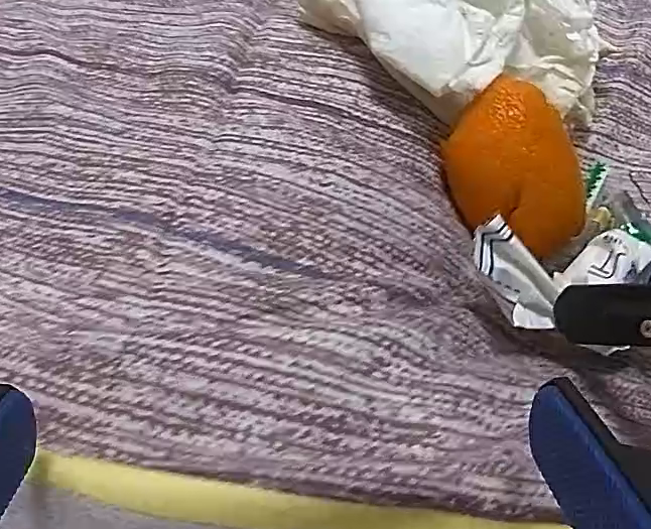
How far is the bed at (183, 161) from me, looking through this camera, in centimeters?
19.7
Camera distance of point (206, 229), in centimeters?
18.0
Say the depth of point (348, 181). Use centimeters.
20.1
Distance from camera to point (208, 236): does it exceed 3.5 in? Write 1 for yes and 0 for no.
1
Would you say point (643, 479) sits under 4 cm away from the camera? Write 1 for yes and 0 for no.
0
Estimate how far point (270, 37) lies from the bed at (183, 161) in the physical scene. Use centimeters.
8.4
